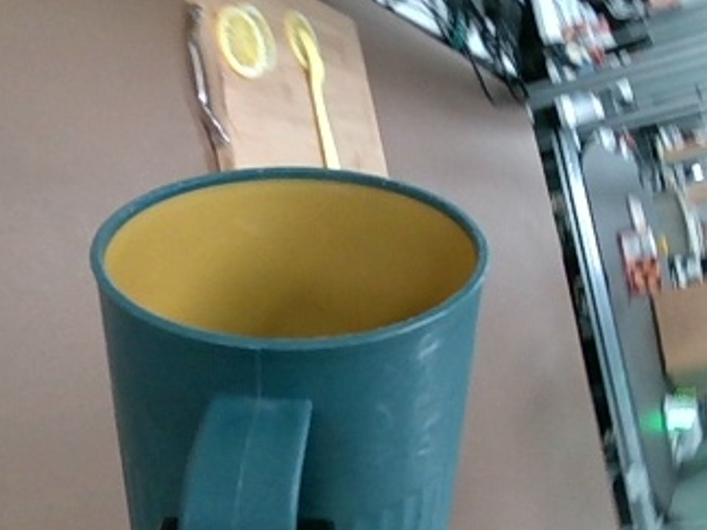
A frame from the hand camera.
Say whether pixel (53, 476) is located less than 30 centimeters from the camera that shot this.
no
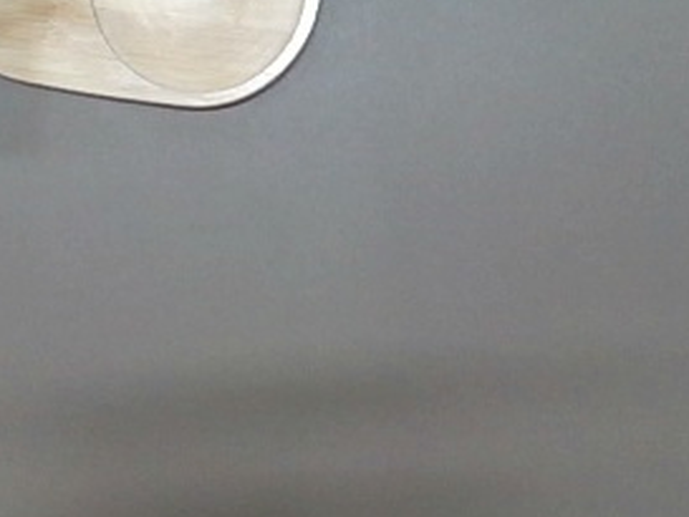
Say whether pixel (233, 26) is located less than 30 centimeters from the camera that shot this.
no
